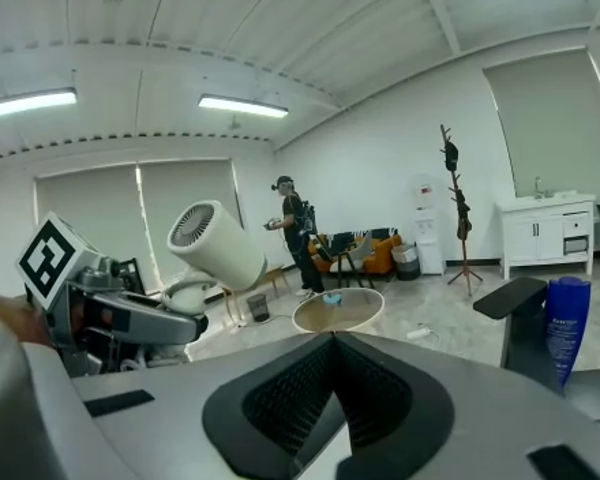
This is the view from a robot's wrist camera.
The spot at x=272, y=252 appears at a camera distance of 4.115 m.
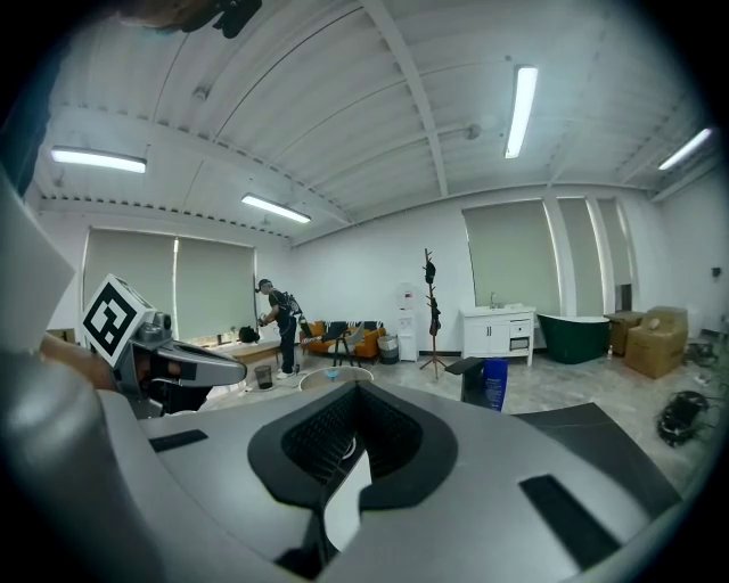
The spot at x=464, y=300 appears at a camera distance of 2.452 m.
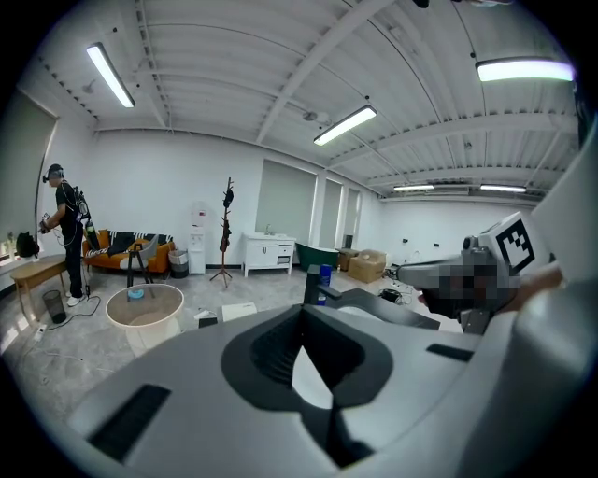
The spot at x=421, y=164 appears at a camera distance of 2.382 m.
